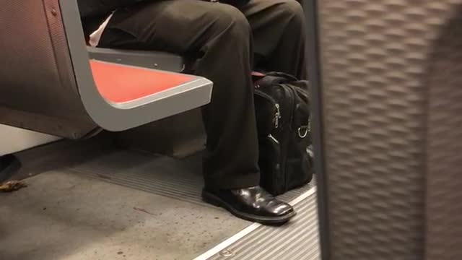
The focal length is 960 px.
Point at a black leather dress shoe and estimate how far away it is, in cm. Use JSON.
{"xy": [250, 204], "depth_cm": 304.6}
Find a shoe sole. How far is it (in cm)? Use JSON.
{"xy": [244, 214], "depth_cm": 305.4}
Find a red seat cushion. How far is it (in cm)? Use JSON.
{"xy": [132, 81], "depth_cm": 267.6}
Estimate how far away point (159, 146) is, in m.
3.709
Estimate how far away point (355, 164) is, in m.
1.586
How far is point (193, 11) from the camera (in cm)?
301.7
